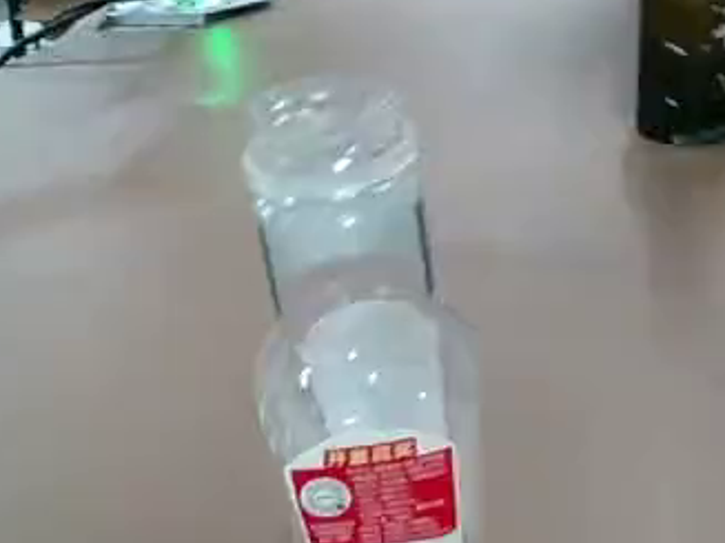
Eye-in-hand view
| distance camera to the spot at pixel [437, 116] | 76.5 centimeters |
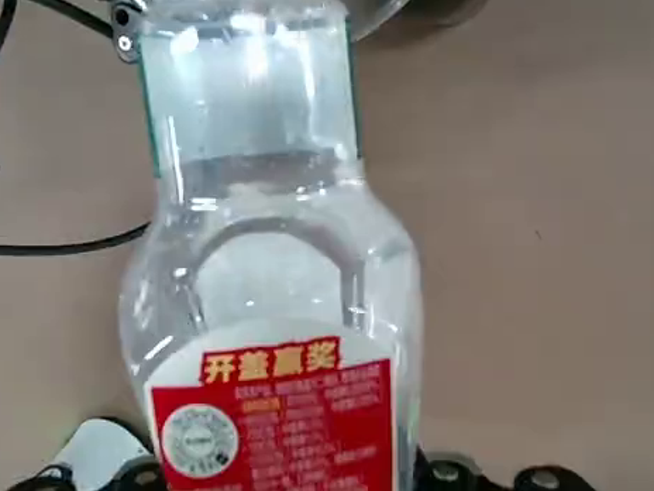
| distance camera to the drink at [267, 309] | 9.6 centimeters |
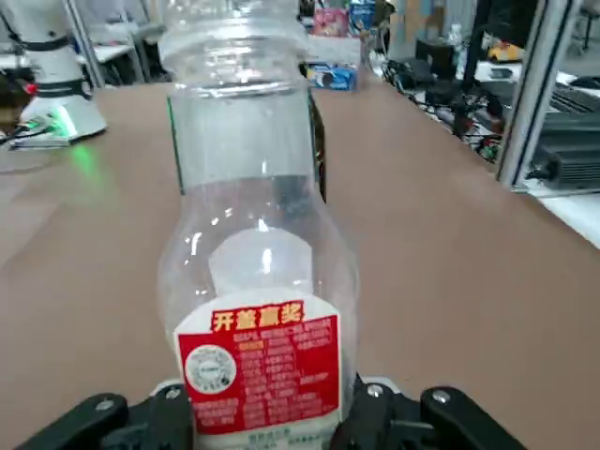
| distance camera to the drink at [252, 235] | 10.4 centimeters |
